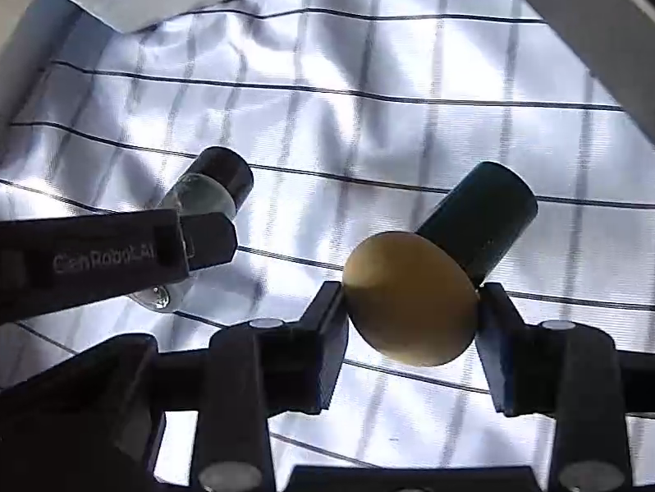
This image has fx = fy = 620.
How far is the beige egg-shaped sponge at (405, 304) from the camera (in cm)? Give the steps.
Actual size ≈ 2.5 cm
Opposite edges: (372, 345), (447, 255)
Apparent size = √((447 - 372)² + (345 - 255)²) = 117 px
Depth = focal length × actual size / apparent size = 620 × 2.5 / 117 = 13.2 cm
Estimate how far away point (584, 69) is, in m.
0.252
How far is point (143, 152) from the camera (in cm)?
30.6
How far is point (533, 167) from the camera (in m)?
0.250
